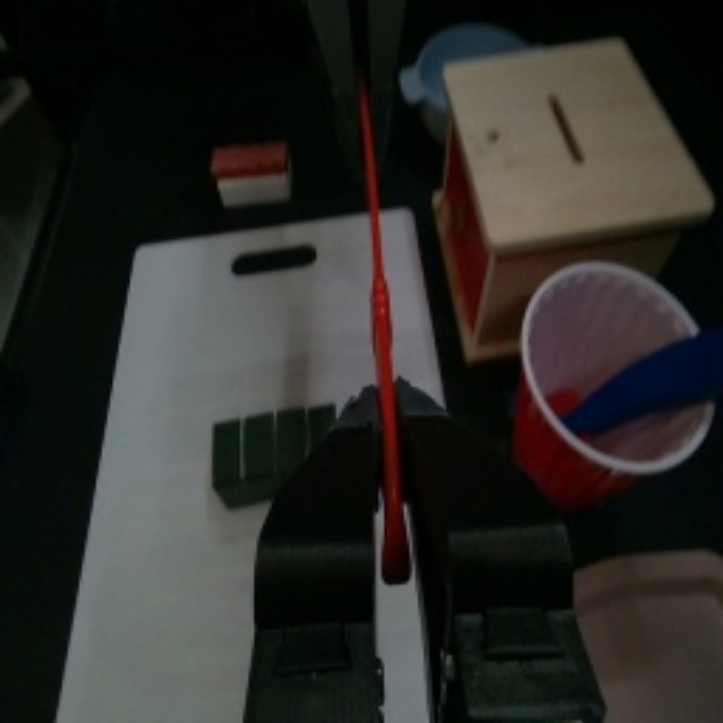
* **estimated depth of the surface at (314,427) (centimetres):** 30.1
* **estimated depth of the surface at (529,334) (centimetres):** 25.0
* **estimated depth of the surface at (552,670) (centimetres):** 6.6
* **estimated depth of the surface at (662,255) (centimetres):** 29.7
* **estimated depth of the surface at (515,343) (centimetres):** 34.5
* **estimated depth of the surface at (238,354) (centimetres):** 36.9
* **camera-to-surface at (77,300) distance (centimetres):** 39.7
